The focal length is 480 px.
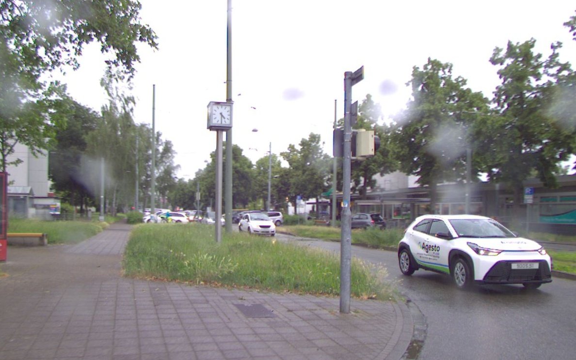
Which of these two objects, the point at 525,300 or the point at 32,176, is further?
the point at 32,176

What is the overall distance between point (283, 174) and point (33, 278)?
6031 cm

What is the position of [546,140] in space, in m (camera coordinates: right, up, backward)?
(16.12, 2.31, -32.76)

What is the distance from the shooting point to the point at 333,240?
26.0 metres

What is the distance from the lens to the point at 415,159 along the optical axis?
39.6 metres

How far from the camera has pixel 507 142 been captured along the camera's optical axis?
1168 inches

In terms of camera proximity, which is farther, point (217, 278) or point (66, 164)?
point (66, 164)

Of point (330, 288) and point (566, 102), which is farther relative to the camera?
point (566, 102)

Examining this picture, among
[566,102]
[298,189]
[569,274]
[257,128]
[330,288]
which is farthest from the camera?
[298,189]

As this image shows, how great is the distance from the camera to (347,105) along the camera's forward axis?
778 cm

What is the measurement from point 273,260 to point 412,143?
29.5 meters

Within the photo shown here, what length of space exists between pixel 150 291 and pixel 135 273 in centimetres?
171

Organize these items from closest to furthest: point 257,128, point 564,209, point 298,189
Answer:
1. point 564,209
2. point 257,128
3. point 298,189

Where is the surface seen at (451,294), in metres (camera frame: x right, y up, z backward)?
(3.11, -2.12, -9.59)

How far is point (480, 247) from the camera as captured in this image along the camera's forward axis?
10.0 metres

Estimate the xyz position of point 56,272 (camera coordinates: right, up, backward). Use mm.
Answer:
(-5032, -1925, -9955)

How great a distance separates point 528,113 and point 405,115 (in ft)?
38.1

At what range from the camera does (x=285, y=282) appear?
988 centimetres

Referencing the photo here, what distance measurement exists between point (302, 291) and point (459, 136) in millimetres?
30279

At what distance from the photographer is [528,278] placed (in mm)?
9801

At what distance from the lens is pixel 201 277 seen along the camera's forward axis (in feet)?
32.2

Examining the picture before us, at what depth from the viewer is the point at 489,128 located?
29.4 meters

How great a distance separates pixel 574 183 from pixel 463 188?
22.1 ft
